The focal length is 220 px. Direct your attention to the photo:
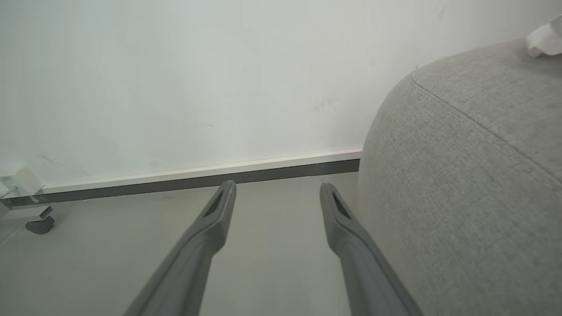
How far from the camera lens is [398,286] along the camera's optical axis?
6.1cm

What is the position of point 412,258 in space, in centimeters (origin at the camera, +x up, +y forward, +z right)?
(-6.6, 16.7, 10.5)

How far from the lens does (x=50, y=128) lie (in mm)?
556

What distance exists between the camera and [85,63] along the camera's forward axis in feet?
1.473

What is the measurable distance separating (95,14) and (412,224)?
620 millimetres

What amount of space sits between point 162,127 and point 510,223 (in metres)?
0.619

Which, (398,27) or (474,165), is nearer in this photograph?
(474,165)

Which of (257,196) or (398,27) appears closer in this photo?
(398,27)

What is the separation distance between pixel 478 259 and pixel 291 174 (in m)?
0.508

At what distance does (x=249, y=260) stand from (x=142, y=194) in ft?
1.500

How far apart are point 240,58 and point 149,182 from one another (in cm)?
45.9

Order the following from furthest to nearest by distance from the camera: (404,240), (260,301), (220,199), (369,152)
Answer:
1. (260,301)
2. (369,152)
3. (404,240)
4. (220,199)

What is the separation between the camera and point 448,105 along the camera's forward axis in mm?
158

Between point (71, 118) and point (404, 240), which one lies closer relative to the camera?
point (404, 240)

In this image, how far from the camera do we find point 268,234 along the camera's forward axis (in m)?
0.486

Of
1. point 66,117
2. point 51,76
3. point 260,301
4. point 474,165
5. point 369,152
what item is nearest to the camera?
point 474,165

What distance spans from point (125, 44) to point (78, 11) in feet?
0.331

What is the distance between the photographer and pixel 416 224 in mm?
161

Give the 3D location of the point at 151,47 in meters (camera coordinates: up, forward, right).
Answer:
(0.259, 0.427, -0.259)

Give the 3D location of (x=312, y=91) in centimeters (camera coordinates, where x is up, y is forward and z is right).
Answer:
(18.1, 46.9, 7.1)

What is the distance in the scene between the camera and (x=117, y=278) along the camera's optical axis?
1.515 feet

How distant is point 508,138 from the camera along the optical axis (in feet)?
0.375

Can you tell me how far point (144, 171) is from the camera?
2.082ft
